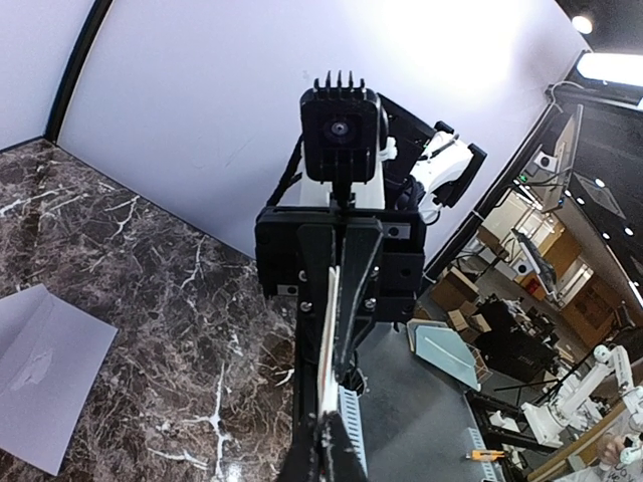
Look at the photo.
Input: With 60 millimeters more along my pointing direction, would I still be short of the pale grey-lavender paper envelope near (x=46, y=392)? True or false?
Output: True
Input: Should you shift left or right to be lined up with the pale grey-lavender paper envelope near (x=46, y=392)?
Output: Left
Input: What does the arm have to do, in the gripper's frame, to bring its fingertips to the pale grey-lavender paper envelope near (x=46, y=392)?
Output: Left 288 millimeters, down 167 millimeters, forward 115 millimeters
